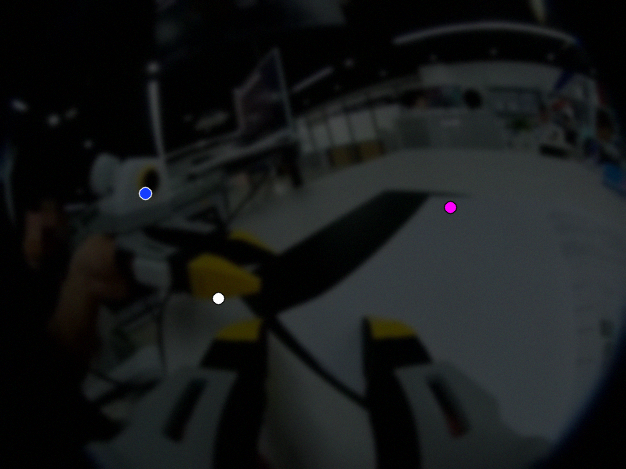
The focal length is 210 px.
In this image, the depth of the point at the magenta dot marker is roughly 9.3 inches.
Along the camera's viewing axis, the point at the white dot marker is 4.8 inches out.
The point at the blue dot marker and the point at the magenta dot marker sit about 13.8 inches from each other.
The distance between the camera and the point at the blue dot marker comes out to 5.3 inches.
